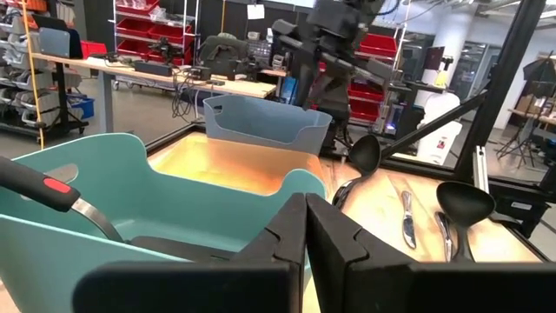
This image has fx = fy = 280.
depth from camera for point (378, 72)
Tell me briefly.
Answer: Roughly 0.366 meters.
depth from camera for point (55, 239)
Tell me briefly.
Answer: Roughly 0.184 meters.
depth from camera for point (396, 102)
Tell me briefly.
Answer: Roughly 3.544 meters.
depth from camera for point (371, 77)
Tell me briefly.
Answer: Roughly 0.370 meters.
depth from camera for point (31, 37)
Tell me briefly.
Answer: Roughly 2.090 meters.
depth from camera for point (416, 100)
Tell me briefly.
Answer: Roughly 3.555 meters.
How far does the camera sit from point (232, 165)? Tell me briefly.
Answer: Roughly 0.581 meters from the viewpoint.
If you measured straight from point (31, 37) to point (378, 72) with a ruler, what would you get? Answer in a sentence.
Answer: The distance is about 2.753 meters.
